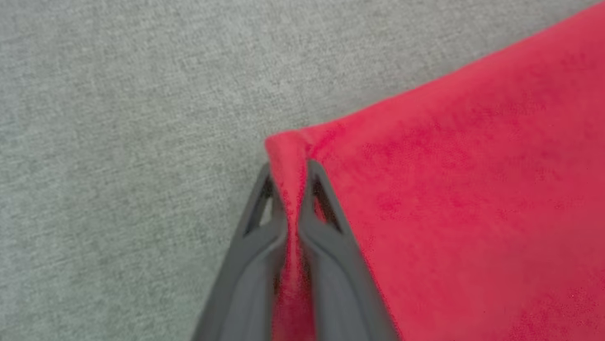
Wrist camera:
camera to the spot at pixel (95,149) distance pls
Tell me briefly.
The distance between the lens and the spot at pixel (95,149) is 12.1 cm.
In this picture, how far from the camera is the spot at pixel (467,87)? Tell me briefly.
Along the camera's viewing axis, the spot at pixel (467,87) is 13.8 cm out.
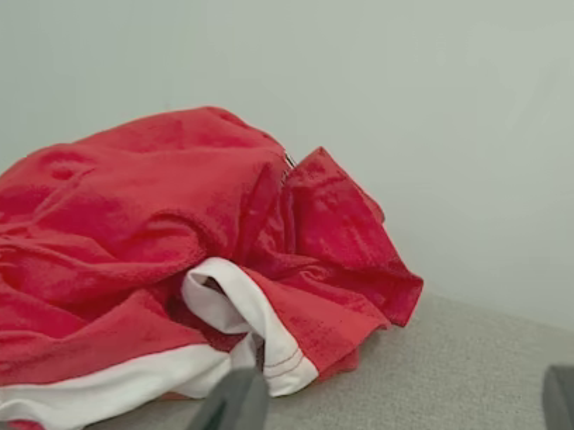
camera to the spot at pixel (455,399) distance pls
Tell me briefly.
The distance between the lens and the spot at pixel (455,399) is 31.9 cm.
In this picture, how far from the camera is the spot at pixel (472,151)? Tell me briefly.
Along the camera's viewing axis, the spot at pixel (472,151) is 61.6 cm out.
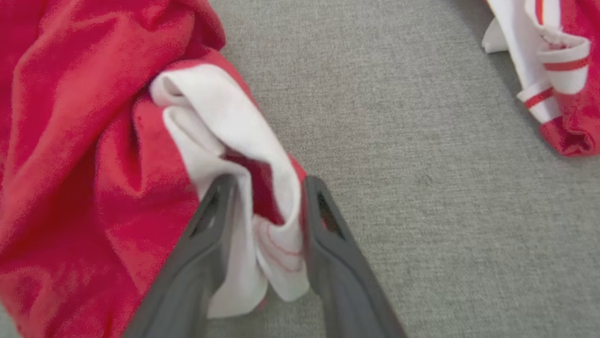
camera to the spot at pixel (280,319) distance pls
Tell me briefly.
The distance between the lens and the spot at pixel (280,319) is 12.4 cm.
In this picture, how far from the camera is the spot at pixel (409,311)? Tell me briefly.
Along the camera's viewing axis, the spot at pixel (409,311) is 12.5 cm out.
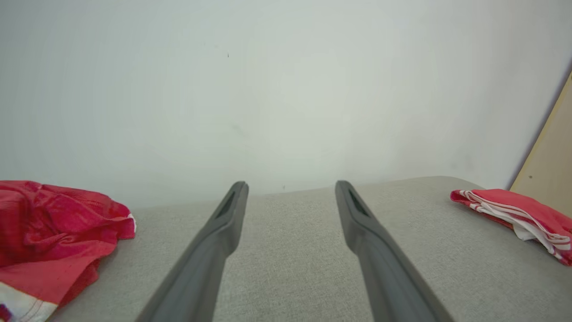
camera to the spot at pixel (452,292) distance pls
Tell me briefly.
The distance between the lens and the spot at pixel (452,292) is 23.9 cm.
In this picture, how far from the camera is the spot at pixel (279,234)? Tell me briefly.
Along the camera's viewing axis, the spot at pixel (279,234) is 30.5 cm out.
